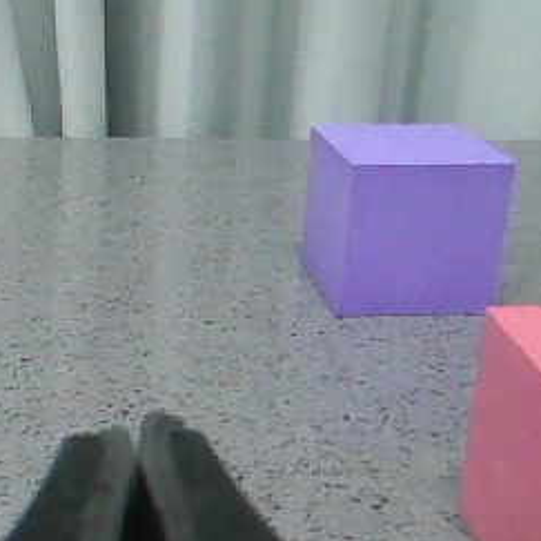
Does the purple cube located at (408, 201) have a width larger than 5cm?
yep
